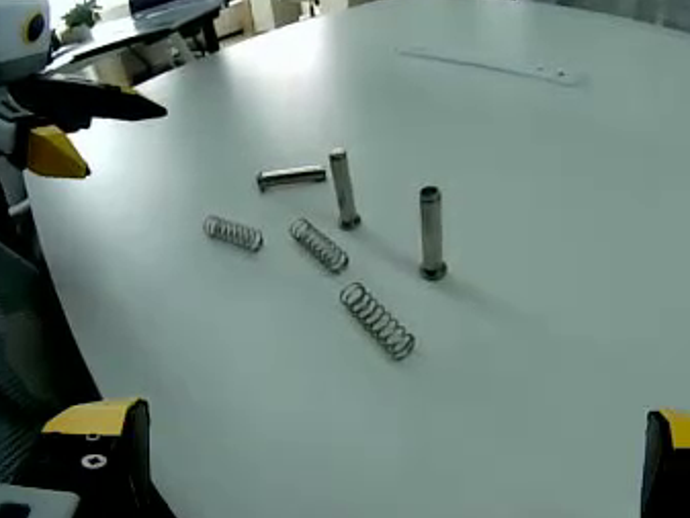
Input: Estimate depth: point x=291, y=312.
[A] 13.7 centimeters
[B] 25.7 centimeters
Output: B
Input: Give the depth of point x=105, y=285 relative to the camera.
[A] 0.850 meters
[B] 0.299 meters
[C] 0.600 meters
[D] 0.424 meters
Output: B
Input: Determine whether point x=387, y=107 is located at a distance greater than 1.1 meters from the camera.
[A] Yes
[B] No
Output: B
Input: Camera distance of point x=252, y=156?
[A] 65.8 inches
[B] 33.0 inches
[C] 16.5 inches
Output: C
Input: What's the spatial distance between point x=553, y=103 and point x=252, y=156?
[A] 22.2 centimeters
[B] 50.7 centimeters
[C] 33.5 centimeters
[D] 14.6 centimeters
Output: C
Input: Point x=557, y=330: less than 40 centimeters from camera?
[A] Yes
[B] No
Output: A
